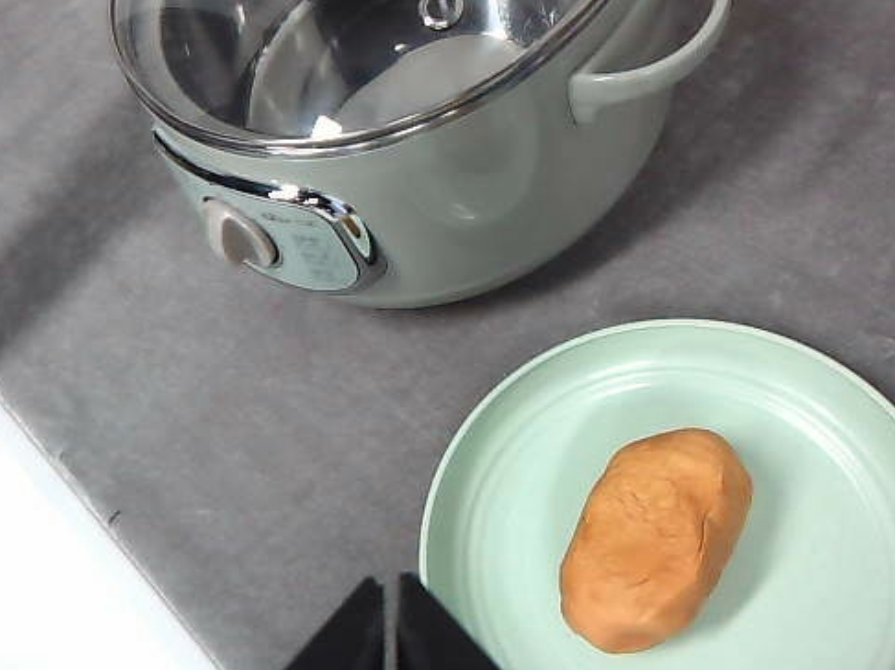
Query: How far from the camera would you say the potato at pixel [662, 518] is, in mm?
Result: Approx. 301 millimetres
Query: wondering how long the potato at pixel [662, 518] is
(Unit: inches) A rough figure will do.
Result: Approx. 4 inches
